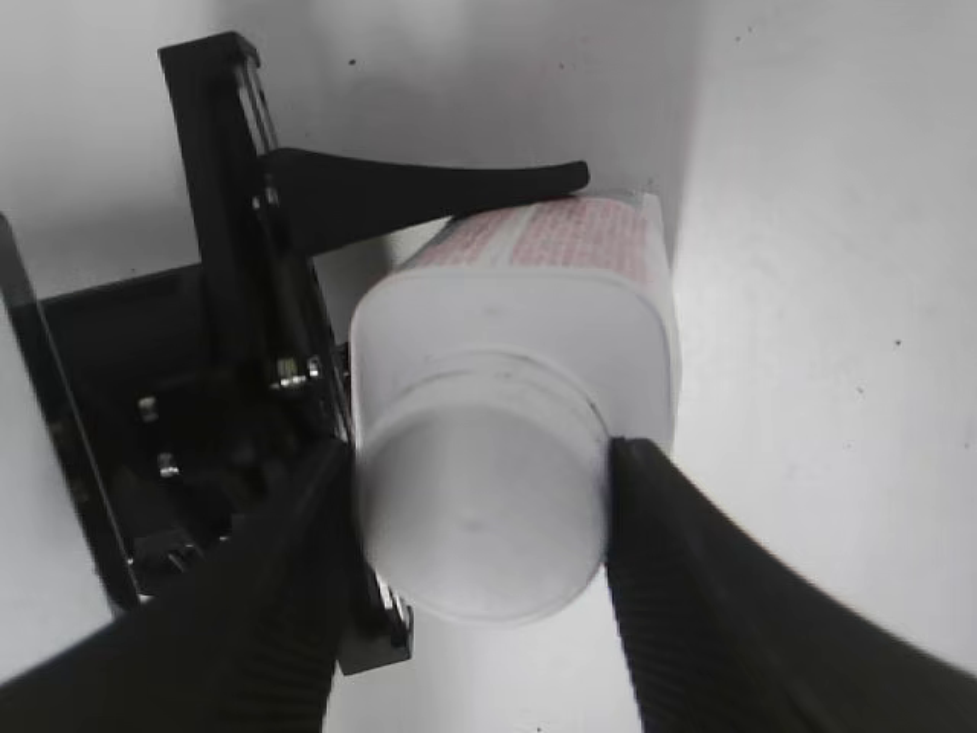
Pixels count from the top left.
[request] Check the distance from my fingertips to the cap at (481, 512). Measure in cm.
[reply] 1.6 centimetres
